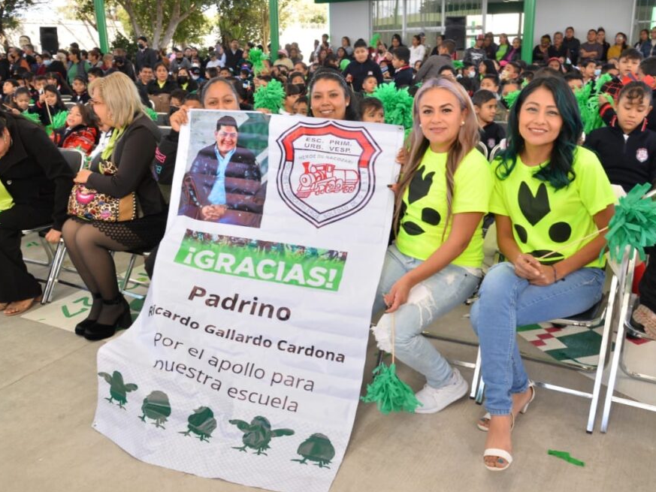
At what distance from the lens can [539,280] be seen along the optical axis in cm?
239

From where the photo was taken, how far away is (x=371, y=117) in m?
3.82

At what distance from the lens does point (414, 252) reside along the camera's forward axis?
8.58 feet

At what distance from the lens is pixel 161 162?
11.3ft

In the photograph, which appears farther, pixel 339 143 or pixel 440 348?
pixel 440 348

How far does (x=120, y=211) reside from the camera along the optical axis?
136 inches

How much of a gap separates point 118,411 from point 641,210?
226 centimetres

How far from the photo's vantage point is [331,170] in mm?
2710

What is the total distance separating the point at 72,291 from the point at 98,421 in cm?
191

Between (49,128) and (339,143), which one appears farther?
(49,128)

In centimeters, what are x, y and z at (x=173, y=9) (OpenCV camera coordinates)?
(-721, -1109, 2783)

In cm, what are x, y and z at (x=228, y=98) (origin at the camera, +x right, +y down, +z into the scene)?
(-62, -91, 366)

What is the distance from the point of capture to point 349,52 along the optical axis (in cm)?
1616

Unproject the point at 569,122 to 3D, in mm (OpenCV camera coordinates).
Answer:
(970, -497, 2371)

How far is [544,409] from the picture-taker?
2649mm

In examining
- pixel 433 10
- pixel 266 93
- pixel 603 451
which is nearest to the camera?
pixel 603 451

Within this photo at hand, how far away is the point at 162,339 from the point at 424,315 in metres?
1.18

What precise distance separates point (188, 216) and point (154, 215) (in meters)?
0.78

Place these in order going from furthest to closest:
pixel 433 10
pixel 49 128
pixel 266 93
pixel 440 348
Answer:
1. pixel 433 10
2. pixel 49 128
3. pixel 266 93
4. pixel 440 348

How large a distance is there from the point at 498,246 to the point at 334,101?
54.6 inches

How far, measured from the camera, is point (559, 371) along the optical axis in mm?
2983

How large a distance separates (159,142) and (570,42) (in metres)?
13.0
